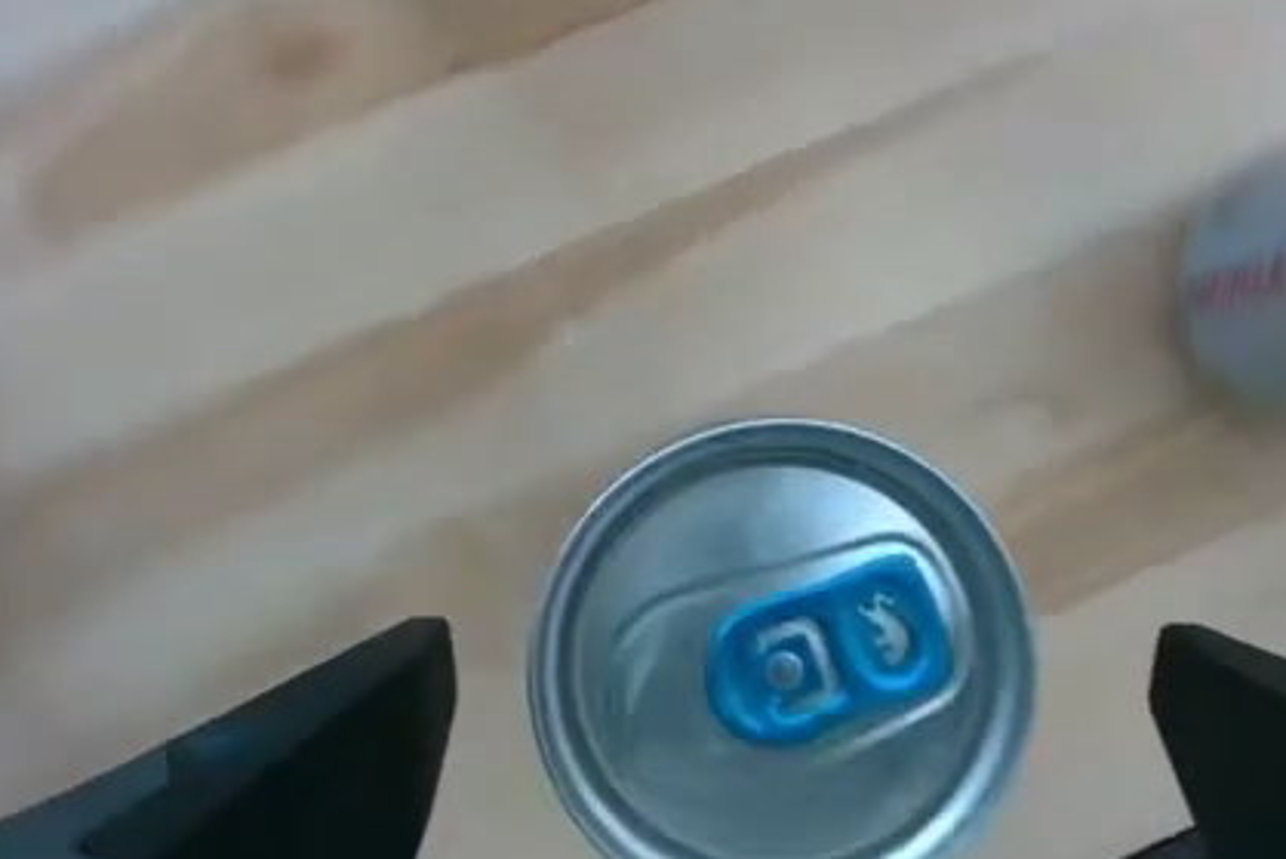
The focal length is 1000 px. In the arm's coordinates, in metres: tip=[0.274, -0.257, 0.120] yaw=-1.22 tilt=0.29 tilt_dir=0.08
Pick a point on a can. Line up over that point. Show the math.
Can: at (786, 645)
Spot straight below the gripper: (808, 663)
Gap right in the picture ≈ -0.003 m
Gap up in the picture ≈ 0.003 m
Picture right, in the arm's axes = (cos(yaw), sin(yaw)) = (cos(-1.22), sin(-1.22)) = (0.344, -0.939)
Picture up, in the arm's axes = (-sin(yaw), cos(yaw)) = (0.939, 0.344)
Move = gap right * picture right + gap up * picture up = -0.003 * (0.344, -0.939) + 0.003 * (0.939, 0.344) = (0.002, 0.004) m
Target = tip + move = (0.274, -0.257) + (0.002, 0.004) = (0.276, -0.253) m
Distance to move = sqrt(0.002^2 + 0.004^2) = 0.004 m
Lined up to begin with (within 0.02 m)? 0.004 < 0.02, so yes
